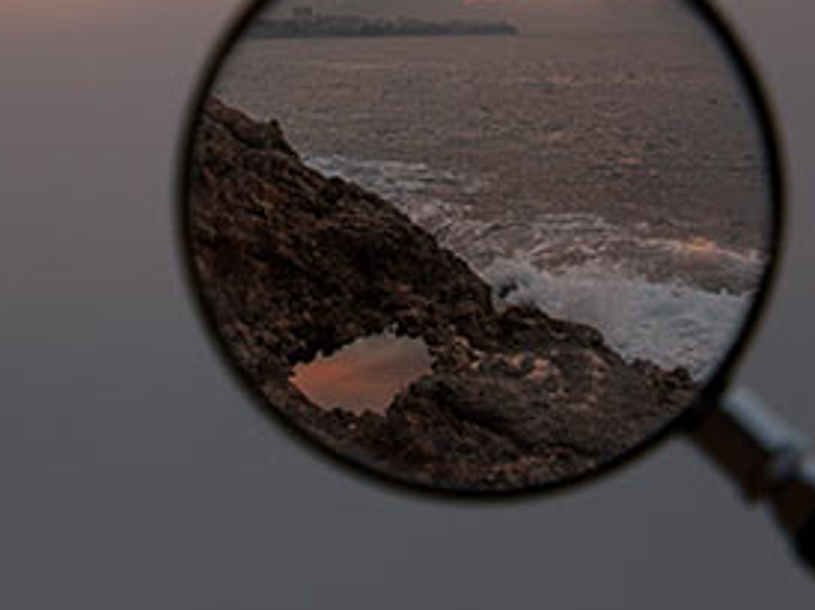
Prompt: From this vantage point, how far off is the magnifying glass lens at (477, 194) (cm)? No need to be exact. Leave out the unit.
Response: 29

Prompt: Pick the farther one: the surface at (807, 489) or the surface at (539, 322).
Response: surface at (539, 322)

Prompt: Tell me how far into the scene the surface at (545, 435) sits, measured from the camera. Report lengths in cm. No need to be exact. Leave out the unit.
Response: 27

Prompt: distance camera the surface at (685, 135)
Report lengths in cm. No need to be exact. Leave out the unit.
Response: 28

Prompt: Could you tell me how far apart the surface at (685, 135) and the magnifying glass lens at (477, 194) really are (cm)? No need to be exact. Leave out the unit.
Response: 3

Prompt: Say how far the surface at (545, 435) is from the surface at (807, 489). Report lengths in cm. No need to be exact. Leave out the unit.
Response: 6

